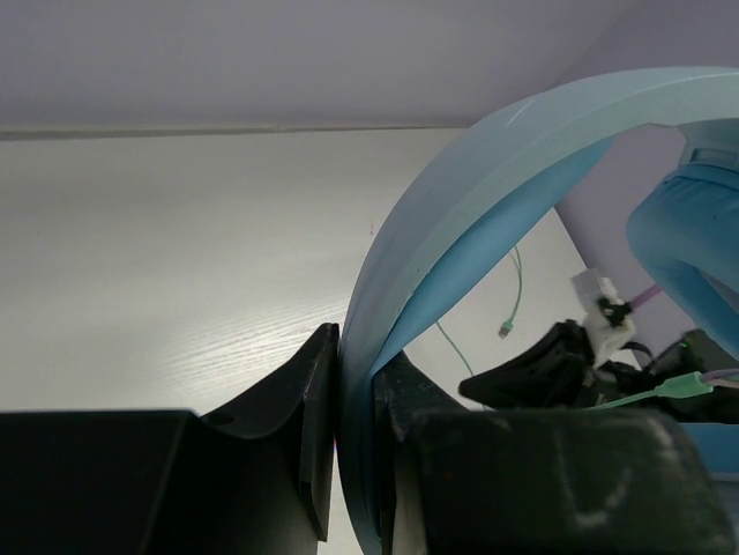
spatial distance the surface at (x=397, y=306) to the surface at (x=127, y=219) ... 54cm
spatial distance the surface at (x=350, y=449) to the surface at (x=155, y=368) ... 45cm
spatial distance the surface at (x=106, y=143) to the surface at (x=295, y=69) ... 26cm
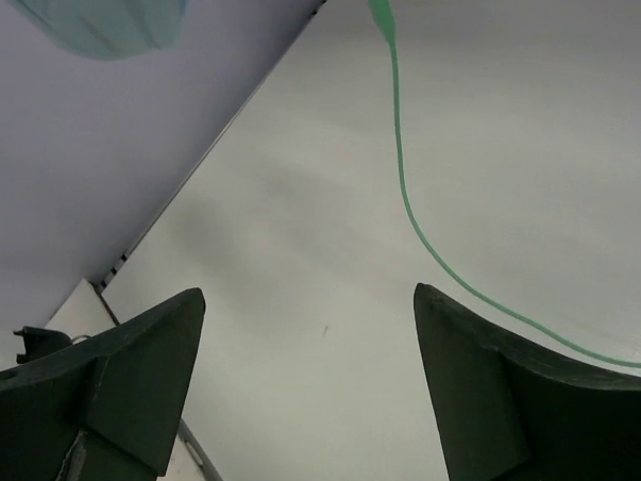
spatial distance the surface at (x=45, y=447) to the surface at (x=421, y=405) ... 35cm
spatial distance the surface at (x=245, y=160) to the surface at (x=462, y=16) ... 38cm
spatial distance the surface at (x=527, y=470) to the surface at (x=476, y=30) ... 60cm
